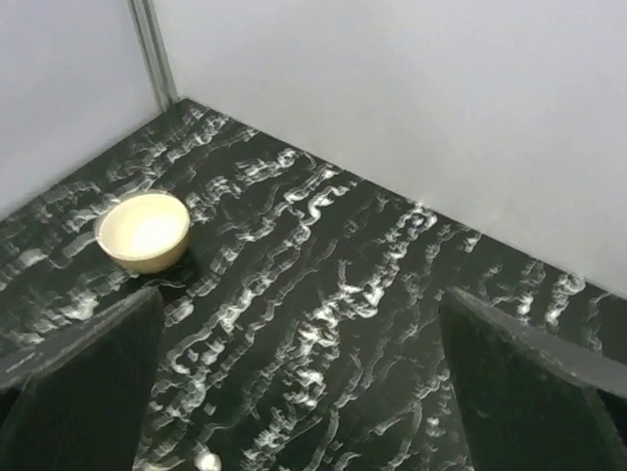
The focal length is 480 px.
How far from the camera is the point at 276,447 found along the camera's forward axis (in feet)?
1.621

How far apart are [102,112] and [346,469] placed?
69.2cm

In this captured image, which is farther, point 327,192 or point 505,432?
point 327,192

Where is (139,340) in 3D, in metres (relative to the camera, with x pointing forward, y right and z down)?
(0.127, -0.046, 0.028)

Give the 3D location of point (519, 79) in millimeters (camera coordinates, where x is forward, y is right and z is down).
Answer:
(516, 220, -167)

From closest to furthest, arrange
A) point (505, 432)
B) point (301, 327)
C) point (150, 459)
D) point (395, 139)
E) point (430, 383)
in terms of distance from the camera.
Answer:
point (505, 432) → point (150, 459) → point (430, 383) → point (301, 327) → point (395, 139)

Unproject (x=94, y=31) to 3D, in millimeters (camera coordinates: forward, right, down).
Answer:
(747, -347, -322)

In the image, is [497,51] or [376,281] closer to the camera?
[497,51]

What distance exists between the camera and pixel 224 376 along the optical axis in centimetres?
54.4

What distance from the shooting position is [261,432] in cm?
50.3

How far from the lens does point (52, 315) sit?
1.958 ft

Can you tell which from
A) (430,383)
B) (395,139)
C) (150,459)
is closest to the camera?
(150,459)

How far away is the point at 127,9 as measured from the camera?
77.6cm

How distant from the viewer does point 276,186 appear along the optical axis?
2.459ft

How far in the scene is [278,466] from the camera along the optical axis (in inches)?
18.95

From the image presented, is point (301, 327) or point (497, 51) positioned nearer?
point (497, 51)

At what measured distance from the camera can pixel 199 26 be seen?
762mm

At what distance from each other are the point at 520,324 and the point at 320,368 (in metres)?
0.463

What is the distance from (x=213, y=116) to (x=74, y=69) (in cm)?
23.6

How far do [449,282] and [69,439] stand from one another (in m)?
0.585

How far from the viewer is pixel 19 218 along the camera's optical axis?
2.321 feet

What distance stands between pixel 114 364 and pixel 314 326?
48.5cm

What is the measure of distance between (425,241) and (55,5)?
0.629 metres
